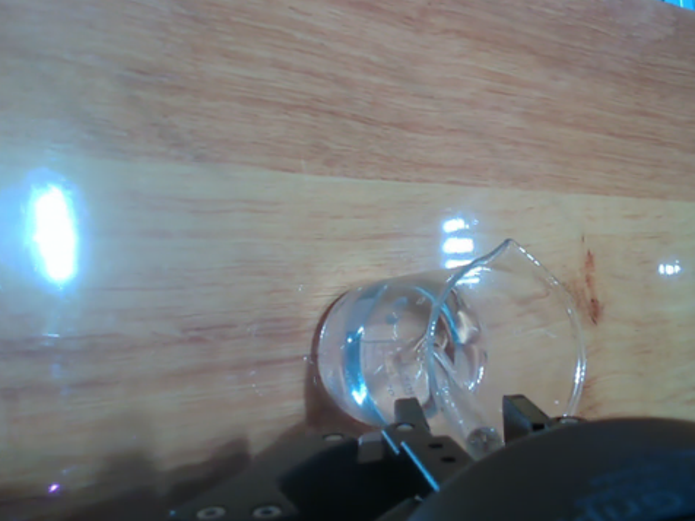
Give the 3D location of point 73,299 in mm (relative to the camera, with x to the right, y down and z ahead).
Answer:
(-124, 18, 301)

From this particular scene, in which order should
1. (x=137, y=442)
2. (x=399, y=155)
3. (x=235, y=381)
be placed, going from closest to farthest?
(x=137, y=442), (x=235, y=381), (x=399, y=155)

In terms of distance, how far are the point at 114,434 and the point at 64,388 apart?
0.03 meters

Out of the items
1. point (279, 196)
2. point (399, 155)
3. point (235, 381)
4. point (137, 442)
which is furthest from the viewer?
point (399, 155)

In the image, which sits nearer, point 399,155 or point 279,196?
point 279,196

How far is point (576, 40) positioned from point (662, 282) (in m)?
0.19

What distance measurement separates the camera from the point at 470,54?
0.44 m

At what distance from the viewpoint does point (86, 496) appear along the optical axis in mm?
294

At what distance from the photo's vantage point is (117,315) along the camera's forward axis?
30.9cm

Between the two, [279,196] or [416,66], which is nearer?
[279,196]

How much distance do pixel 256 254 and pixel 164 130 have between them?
0.253 feet

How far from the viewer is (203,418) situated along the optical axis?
323 mm

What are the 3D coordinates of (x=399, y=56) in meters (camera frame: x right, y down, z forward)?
(0.032, -0.126, 0.408)

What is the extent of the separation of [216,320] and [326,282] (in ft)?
0.22

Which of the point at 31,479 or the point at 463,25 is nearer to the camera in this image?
the point at 31,479

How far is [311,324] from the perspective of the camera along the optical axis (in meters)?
0.36

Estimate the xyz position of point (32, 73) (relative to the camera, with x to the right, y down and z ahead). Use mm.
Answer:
(-144, -85, 304)

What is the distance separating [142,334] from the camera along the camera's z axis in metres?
0.31

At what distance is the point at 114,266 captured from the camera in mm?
311

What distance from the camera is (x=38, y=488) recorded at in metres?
0.28

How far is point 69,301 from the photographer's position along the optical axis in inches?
11.80

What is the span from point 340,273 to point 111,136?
0.453 ft

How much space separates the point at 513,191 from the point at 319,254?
154 mm
